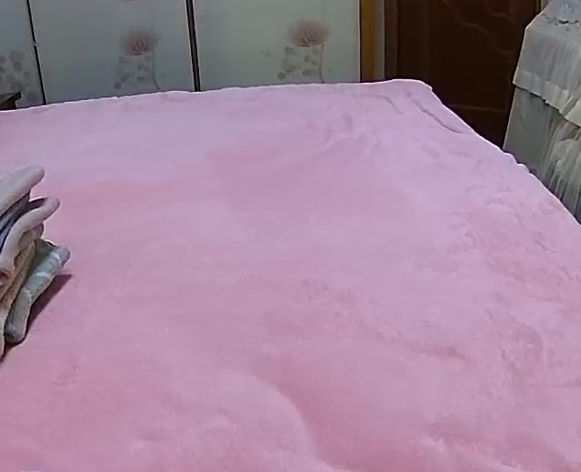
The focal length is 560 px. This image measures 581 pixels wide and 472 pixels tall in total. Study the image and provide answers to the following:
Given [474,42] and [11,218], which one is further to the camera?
[474,42]

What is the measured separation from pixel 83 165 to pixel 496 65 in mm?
2573

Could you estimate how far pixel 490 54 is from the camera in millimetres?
2884

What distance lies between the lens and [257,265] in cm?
68.0

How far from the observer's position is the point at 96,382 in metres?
0.484

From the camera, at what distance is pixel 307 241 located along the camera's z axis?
73.0 cm

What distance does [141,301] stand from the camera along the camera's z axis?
610mm

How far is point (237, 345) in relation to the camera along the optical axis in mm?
537

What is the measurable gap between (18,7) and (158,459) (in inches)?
93.77

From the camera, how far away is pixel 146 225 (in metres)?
0.794

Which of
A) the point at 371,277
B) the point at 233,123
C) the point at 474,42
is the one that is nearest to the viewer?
the point at 371,277

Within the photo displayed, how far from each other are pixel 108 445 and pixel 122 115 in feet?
3.969

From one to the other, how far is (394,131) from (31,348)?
0.908 m

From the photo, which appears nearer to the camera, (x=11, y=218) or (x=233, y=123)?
(x=11, y=218)

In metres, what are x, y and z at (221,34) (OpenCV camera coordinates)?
(-0.264, -0.869, 2.244)

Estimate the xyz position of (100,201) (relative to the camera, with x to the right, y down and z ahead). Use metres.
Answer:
(-0.318, -0.065, 0.897)

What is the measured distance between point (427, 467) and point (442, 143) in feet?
2.705

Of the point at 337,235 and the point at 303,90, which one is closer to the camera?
the point at 337,235

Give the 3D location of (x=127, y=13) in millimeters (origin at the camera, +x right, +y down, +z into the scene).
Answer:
(-652, -987, 2176)

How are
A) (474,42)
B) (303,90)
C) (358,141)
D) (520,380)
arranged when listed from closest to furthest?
1. (520,380)
2. (358,141)
3. (303,90)
4. (474,42)

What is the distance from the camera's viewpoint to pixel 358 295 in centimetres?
61.3

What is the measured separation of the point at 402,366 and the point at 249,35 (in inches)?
79.37

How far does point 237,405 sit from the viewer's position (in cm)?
46.0
